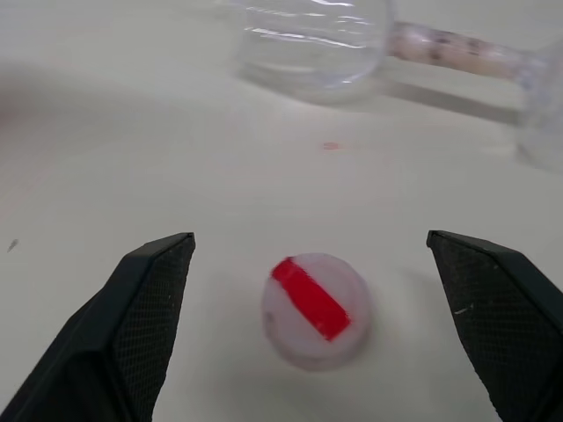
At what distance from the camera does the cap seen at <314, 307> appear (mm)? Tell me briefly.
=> 115mm from the camera.
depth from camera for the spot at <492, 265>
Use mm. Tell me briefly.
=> About 75mm.
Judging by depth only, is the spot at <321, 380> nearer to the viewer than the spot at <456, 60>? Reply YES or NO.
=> YES.
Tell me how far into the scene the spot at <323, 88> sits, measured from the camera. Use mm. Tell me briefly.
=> Estimated at 211mm.
